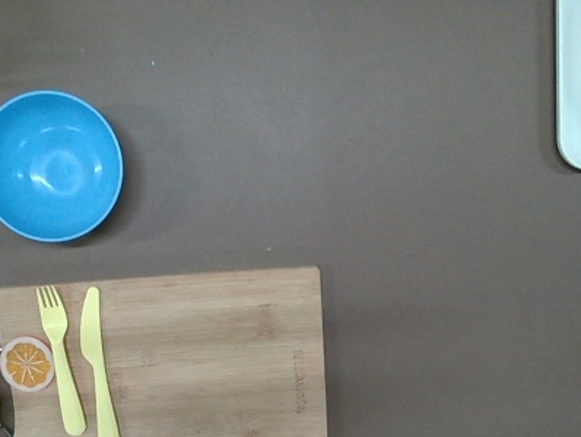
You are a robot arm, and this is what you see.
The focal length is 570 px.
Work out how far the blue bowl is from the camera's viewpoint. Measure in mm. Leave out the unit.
553
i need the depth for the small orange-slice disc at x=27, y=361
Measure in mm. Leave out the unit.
577
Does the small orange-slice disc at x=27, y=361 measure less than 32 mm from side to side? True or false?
false
